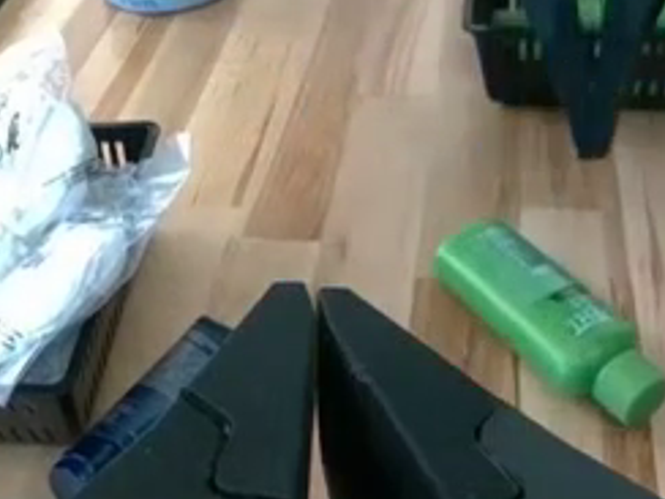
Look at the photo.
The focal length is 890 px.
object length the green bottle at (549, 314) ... 10.2 cm
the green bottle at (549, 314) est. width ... 3.9 cm
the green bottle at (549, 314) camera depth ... 33.0 cm
